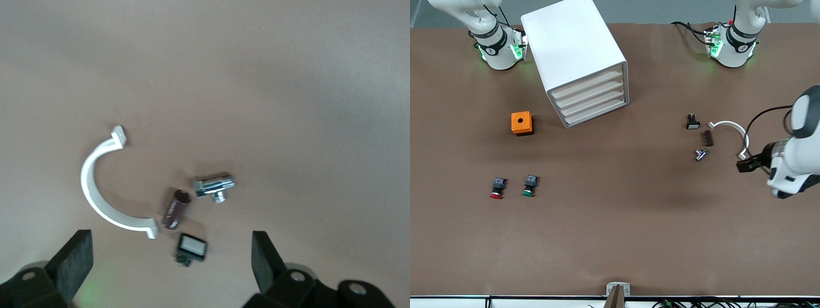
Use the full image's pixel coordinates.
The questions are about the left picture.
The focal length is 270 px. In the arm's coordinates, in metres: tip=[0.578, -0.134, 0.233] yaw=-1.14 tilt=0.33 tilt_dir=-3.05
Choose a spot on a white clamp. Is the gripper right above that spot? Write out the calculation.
White clamp: at (100, 197)
Where the gripper would land: (200, 122)
Gap right in the picture ≈ -0.171 m
Gap up in the picture ≈ -0.137 m
Picture right, in the arm's axes = (cos(yaw), sin(yaw)) = (cos(-1.14), sin(-1.14)) = (0.418, -0.909)
Picture up, in the arm's axes = (-sin(yaw), cos(yaw)) = (0.909, 0.418)
Move = gap right × picture right + gap up × picture up = -0.171 × (0.418, -0.909) + (-0.137) × (0.909, 0.418) = (-0.196, 0.098) m
Goal = tip + move = (0.578, -0.134) + (-0.196, 0.098) = (0.382, -0.036) m
Distance to move = √((-0.196)² + 0.098²) = 0.219 m
Lined up (within 0.02 m)? 0.219 ≥ 0.02, so no
